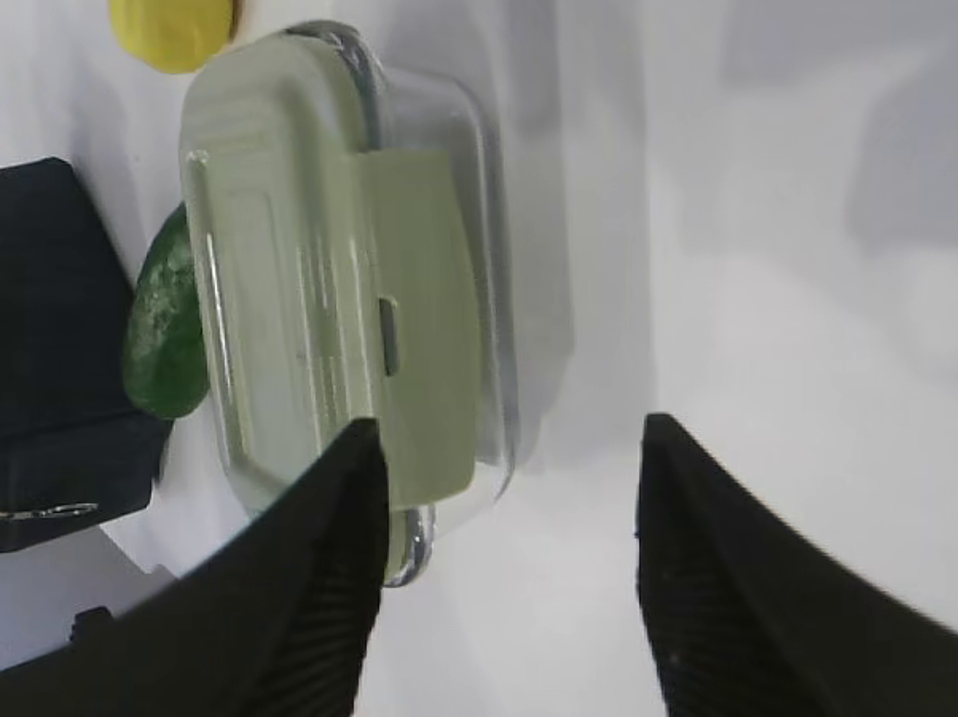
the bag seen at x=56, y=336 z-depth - 44.3 cm
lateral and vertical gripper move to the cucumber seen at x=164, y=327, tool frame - left by 14.7 cm, then down by 7.9 cm
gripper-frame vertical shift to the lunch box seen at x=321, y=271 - up by 0.7 cm
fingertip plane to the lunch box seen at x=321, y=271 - 6.8 cm
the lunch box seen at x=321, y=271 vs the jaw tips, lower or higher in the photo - higher
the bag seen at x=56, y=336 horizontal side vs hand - left
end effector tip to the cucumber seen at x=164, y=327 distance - 27.5 cm
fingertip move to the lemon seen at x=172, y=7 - left by 12.1 cm, then up by 5.3 cm, then forward by 22.2 cm
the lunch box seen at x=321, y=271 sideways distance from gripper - left by 4.1 cm
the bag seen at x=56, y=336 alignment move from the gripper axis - left by 24.7 cm, then down by 12.5 cm
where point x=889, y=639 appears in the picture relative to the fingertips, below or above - below
